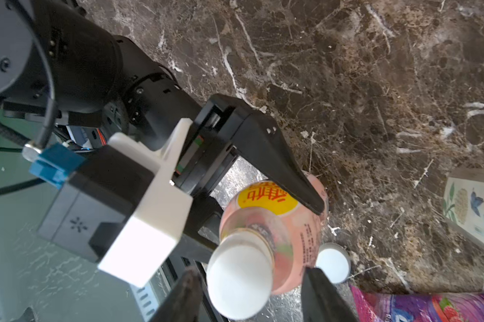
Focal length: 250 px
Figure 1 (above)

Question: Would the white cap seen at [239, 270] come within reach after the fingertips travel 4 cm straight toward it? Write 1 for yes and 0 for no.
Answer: 1

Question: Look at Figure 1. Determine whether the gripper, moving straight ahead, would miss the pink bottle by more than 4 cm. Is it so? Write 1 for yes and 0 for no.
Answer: 0

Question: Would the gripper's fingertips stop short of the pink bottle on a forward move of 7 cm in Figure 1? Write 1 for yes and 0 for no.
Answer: 0

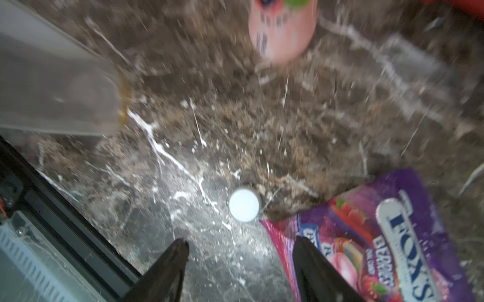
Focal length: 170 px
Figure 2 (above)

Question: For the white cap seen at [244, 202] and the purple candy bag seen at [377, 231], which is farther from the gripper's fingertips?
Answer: purple candy bag

